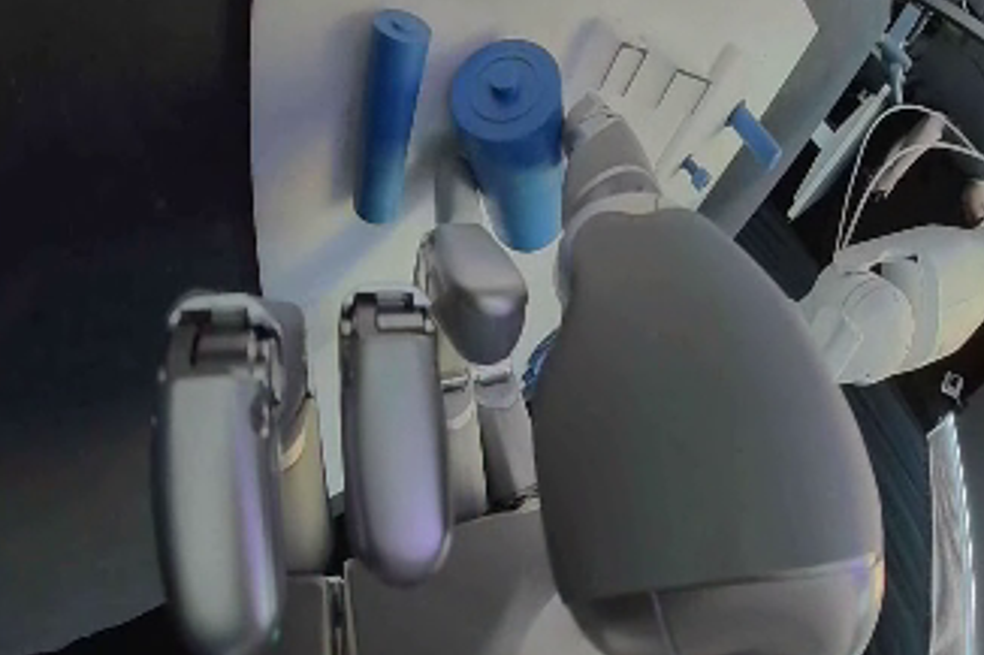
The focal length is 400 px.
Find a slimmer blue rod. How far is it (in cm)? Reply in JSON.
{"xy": [387, 110], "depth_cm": 9.4}
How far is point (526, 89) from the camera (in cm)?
12.0
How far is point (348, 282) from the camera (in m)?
0.146
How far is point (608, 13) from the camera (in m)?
0.139
